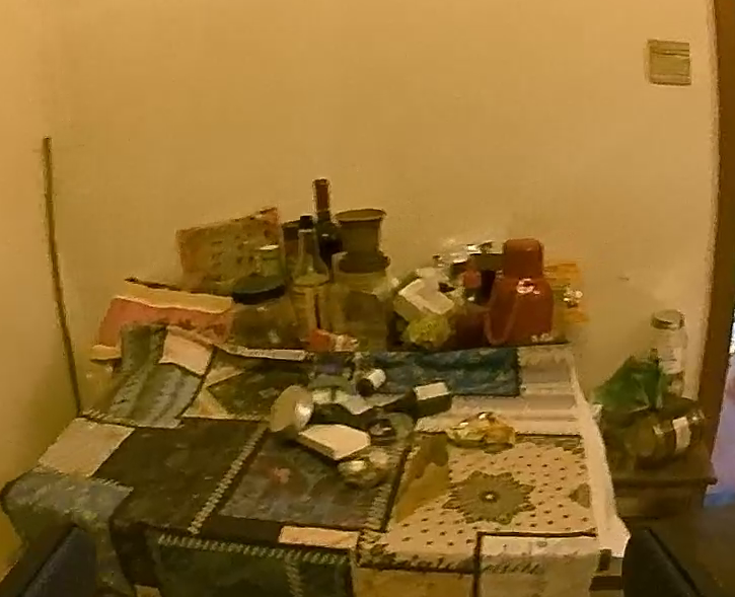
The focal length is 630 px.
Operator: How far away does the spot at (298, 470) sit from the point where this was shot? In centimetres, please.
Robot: 74.6 cm
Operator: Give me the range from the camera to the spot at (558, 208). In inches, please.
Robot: 47.2 in
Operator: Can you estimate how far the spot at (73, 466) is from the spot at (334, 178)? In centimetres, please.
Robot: 76.3 cm
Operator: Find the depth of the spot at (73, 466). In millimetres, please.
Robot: 781 mm
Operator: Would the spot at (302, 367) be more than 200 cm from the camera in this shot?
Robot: no
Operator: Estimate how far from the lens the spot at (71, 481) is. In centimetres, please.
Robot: 74.4 cm
